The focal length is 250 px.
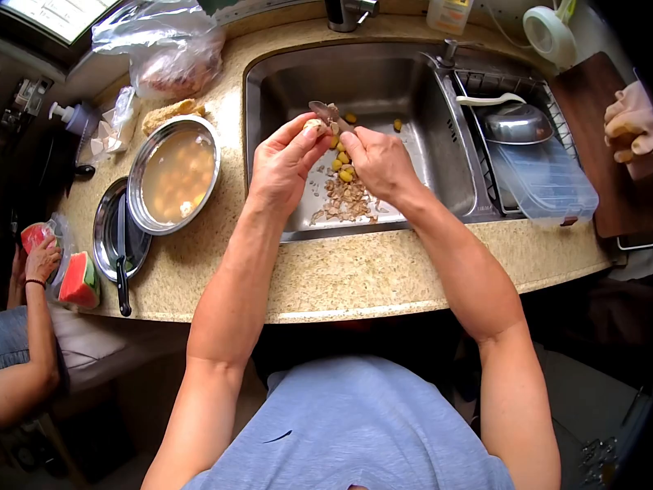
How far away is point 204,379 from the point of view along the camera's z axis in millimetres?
243

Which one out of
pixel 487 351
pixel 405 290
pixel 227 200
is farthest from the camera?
pixel 227 200

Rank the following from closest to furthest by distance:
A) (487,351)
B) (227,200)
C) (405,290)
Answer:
1. (487,351)
2. (405,290)
3. (227,200)

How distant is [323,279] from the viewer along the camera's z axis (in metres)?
0.34

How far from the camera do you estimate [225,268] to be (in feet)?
0.95

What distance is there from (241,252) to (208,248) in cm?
10.8

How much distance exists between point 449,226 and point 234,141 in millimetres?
344

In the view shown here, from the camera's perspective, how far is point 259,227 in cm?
29.6

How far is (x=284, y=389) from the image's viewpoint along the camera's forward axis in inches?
13.70

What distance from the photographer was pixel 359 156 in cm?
30.2

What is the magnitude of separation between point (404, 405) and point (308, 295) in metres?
0.20

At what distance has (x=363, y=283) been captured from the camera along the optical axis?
0.34 m

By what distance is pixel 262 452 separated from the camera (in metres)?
0.19

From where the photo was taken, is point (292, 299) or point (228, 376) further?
point (292, 299)

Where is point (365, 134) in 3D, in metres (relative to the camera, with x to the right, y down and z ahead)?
(0.053, -0.141, 0.301)

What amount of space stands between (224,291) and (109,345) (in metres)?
0.54

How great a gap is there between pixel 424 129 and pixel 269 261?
1.554ft

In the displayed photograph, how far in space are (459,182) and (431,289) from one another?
22.3 centimetres

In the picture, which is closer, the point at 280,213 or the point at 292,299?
the point at 280,213

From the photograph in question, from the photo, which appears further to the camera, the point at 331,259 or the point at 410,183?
the point at 331,259

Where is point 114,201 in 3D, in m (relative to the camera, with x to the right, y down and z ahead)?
(-0.451, -0.100, 0.398)

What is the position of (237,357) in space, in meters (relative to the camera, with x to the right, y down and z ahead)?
(-0.114, 0.148, 0.292)

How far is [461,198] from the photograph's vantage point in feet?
1.37
